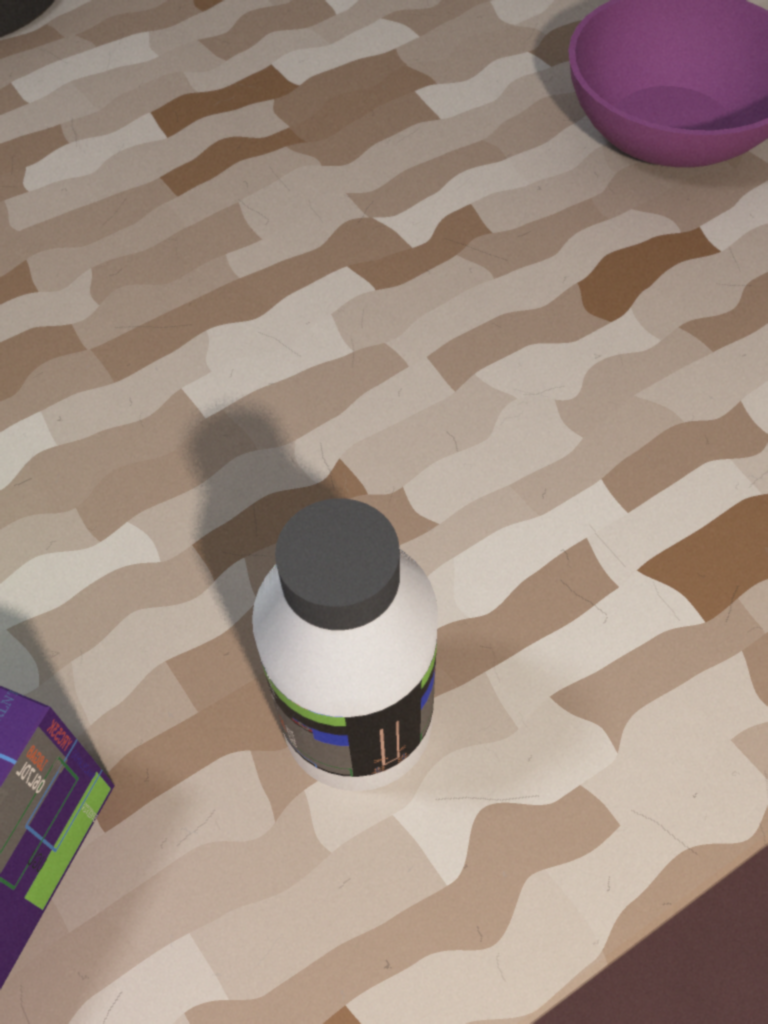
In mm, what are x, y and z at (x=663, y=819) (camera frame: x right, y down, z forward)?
(88, 96, 319)

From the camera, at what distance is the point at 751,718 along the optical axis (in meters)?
0.336

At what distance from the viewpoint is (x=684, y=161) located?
452 millimetres

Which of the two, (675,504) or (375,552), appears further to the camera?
(675,504)

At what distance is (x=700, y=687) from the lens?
13.47 inches

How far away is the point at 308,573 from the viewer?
24.2 cm

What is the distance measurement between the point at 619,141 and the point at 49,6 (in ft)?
1.066

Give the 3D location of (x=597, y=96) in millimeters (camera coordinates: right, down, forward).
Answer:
(94, -182, 447)

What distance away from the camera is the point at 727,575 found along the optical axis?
0.364m

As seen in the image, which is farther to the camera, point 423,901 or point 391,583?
point 423,901

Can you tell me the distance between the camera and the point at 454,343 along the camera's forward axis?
1.394 ft

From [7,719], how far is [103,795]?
0.066m

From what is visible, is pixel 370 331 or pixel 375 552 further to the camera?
pixel 370 331

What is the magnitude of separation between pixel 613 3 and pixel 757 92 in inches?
3.17

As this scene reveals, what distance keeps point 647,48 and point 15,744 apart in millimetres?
436

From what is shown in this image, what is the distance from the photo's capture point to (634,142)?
0.449 m

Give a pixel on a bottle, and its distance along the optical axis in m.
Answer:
[348, 645], 0.252 m

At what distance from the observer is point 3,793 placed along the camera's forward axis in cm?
26.0
